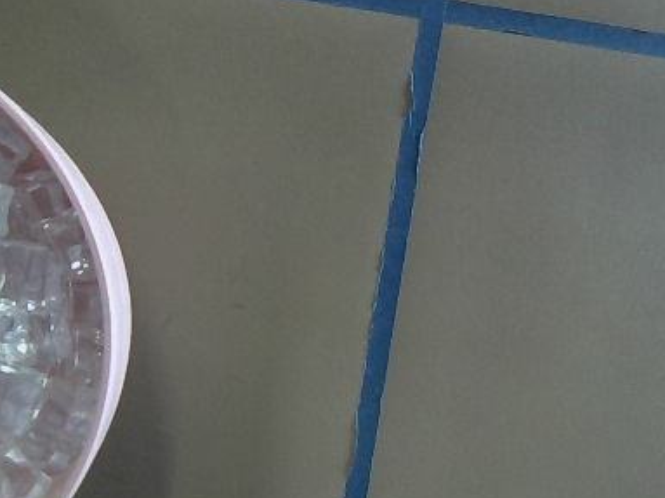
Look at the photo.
Between pixel <462, 151> and pixel <117, 301>, how far is it in centimeters? Number only.
Answer:
15.6
Camera-to-pixel <32, 108> range in centimeters? Number only.
Answer:
35.9
Pixel <32, 108> and pixel <254, 340>: distance in centimeters? Number only.
Answer:
13.7
